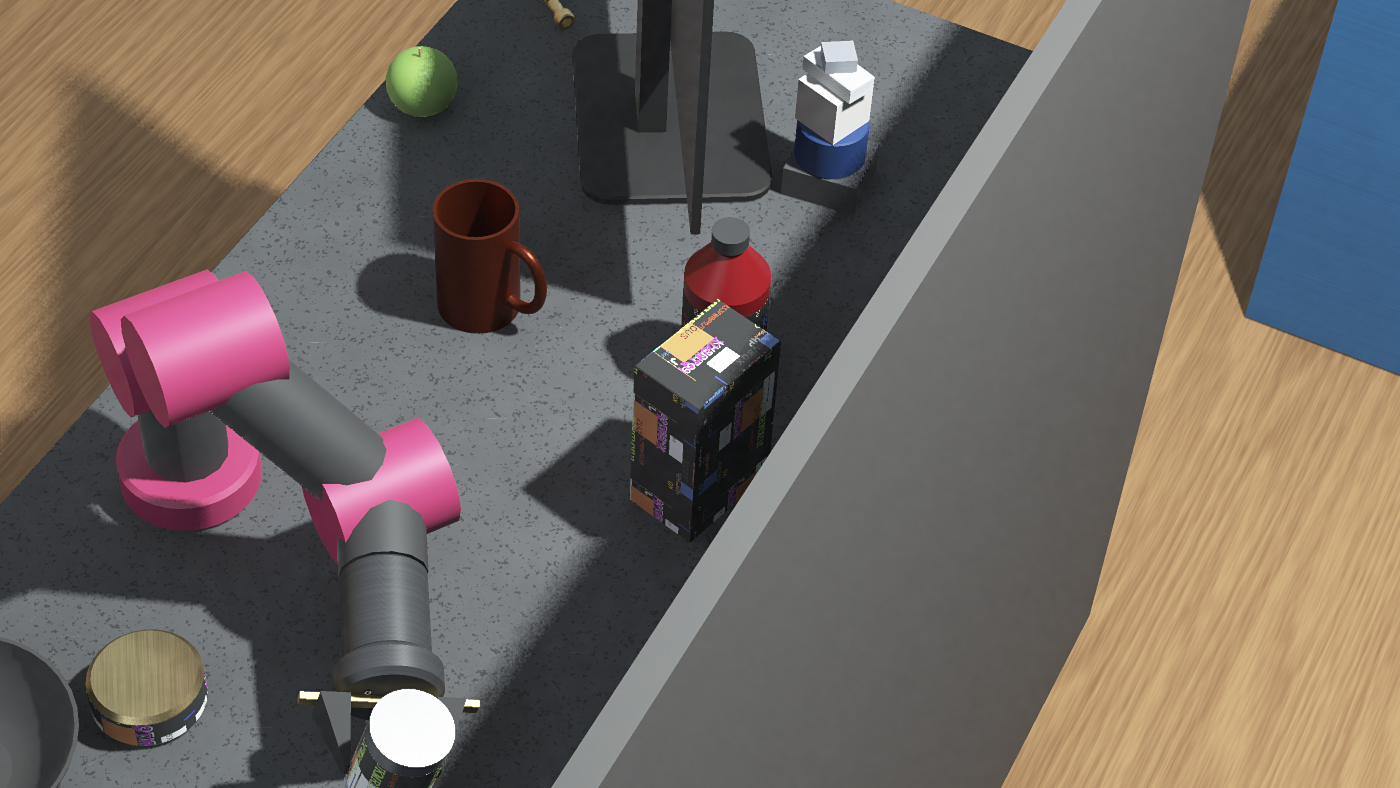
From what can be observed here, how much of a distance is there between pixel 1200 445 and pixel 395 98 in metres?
1.270

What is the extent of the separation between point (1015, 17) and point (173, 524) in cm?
198.3

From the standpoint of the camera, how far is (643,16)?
2.208 metres

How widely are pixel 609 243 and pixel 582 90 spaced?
0.614 feet

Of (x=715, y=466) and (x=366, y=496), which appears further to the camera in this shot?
(x=715, y=466)

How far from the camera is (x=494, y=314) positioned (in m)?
2.142

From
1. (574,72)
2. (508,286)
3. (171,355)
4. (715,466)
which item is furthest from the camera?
(574,72)

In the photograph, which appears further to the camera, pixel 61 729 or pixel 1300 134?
pixel 1300 134

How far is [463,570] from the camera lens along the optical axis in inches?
78.37

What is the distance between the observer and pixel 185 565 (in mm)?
1982

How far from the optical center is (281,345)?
5.875 ft

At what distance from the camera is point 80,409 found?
122.45 inches

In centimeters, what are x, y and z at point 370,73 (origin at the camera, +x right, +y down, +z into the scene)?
(-45.2, -44.0, 352.9)

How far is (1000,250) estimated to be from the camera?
5.460ft

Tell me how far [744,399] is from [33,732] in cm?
57.7

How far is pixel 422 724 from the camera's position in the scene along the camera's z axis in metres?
1.725

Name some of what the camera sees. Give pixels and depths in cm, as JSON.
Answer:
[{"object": "box", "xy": [702, 419], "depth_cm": 191.2}, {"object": "mug", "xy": [481, 257], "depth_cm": 208.7}]

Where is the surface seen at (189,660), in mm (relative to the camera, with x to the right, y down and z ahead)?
(-374, 195, 1882)
